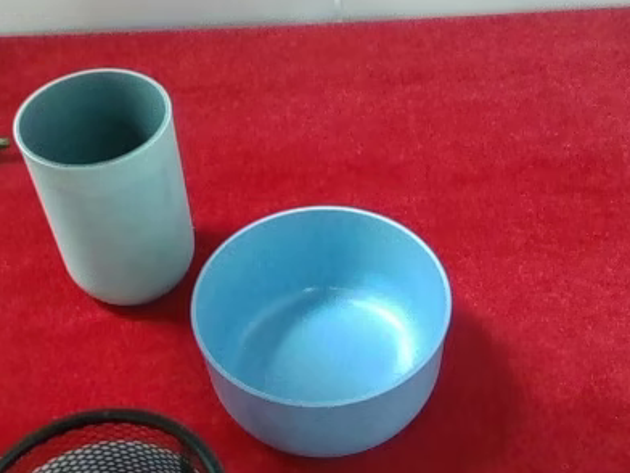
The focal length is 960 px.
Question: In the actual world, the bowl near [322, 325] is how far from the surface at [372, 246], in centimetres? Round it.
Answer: Straight line: 4 cm.

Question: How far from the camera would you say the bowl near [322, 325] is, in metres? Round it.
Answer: Its depth is about 0.44 m.

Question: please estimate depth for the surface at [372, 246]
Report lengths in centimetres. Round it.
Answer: About 43 cm.

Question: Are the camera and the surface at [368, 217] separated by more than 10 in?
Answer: yes

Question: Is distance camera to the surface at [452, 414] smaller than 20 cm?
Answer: no

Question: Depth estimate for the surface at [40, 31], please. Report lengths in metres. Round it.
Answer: The surface at [40, 31] sits about 0.65 m away.

